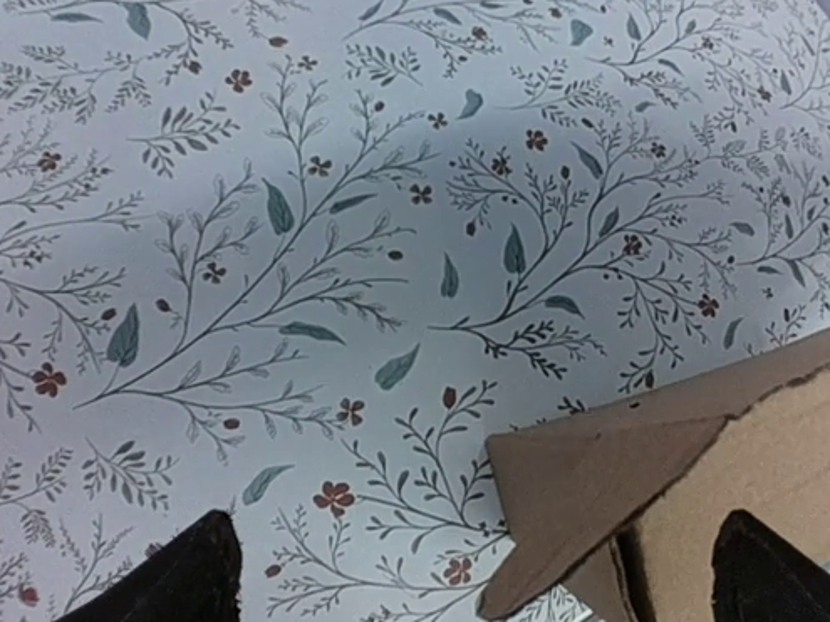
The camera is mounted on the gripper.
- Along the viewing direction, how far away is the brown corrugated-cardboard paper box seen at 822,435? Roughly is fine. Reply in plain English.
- The distance from the camera to the brown corrugated-cardboard paper box seen at 822,435 comes out to 13cm.
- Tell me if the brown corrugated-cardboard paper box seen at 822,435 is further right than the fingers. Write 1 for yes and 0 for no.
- 1
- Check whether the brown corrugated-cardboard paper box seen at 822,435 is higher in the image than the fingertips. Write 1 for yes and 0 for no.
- 1.
